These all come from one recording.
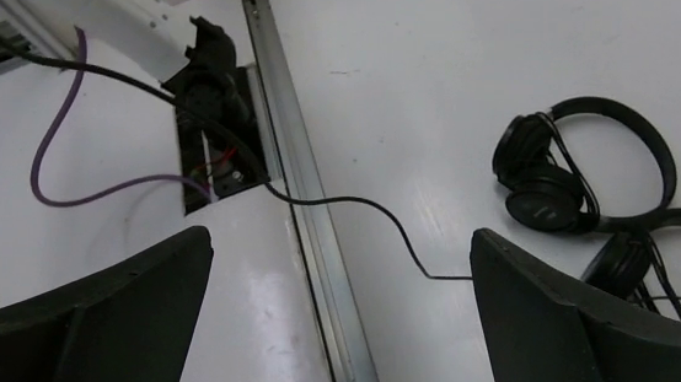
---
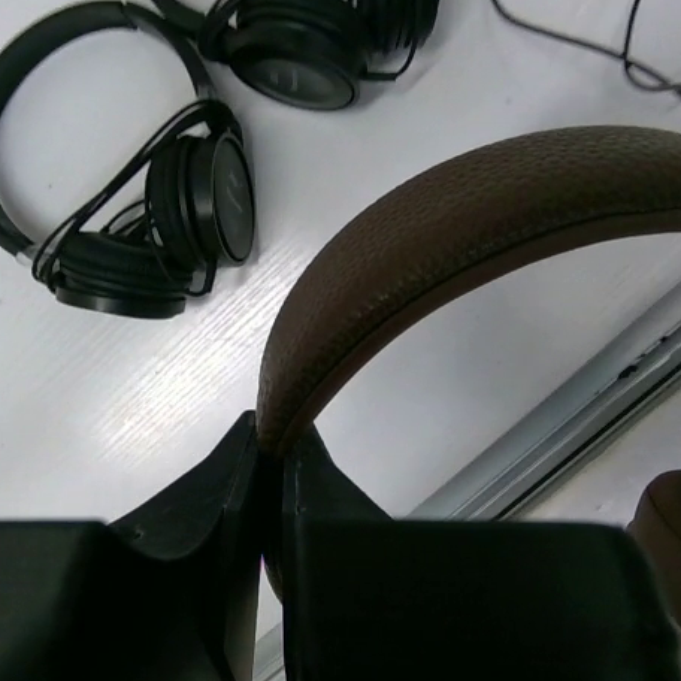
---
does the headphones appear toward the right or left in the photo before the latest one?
right

